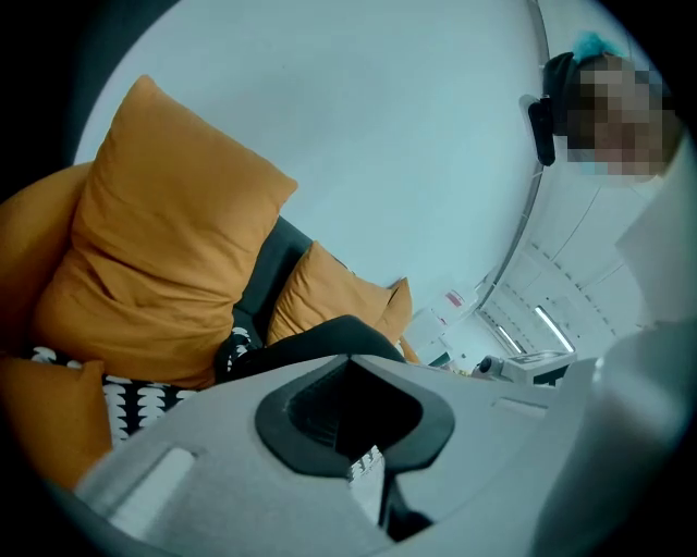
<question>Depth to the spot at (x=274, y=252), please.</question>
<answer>Somewhere near 423 mm.</answer>
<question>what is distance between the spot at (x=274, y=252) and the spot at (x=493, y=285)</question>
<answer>That's roughly 4953 mm.</answer>
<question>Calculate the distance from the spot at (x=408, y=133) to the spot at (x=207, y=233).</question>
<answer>I'd say 628 mm.</answer>
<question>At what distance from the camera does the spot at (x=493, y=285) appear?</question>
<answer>Roughly 3418 mm from the viewpoint.</answer>
